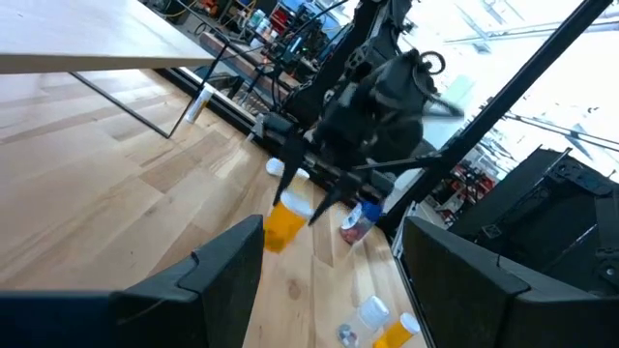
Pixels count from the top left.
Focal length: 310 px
With respect to the gripper tips, the lateral displacement of the white cap is 0.029 m to the left.
The scene depth at the white cap is 0.375 m.
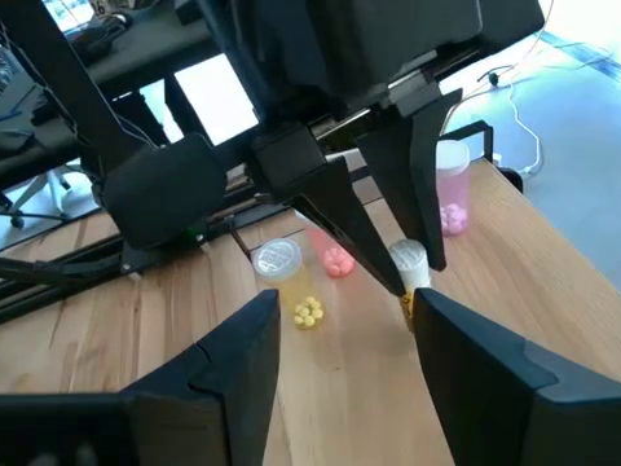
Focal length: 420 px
With respect to the gripper tips, the lateral displacement of the small white-capped bottle at (410, 264) is 0.033 m to the right.
The scene depth at the small white-capped bottle at (410, 264) is 0.190 m.
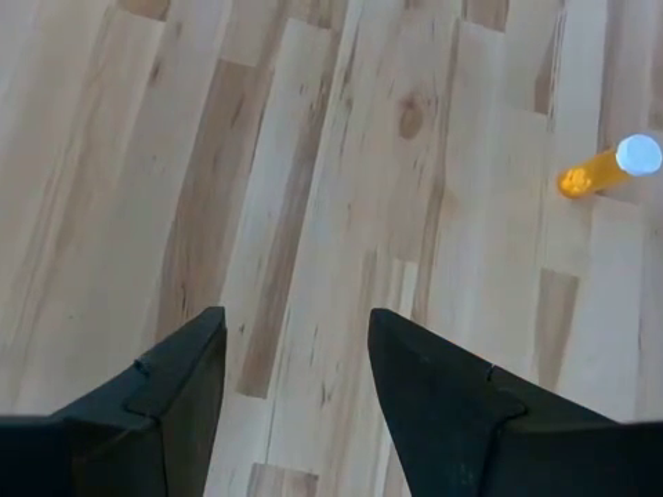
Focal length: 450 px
With respect to the gripper tips, the lateral displacement of the orange bottle at (608, 164) is 0.223 m to the right.
The scene depth at the orange bottle at (608, 164) is 0.302 m.
